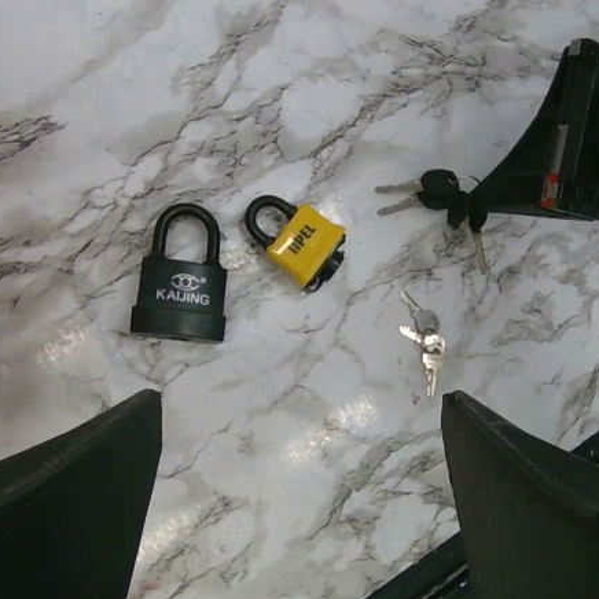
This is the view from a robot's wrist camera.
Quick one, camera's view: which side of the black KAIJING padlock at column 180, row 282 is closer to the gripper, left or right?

right

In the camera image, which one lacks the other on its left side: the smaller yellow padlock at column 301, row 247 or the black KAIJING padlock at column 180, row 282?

the black KAIJING padlock

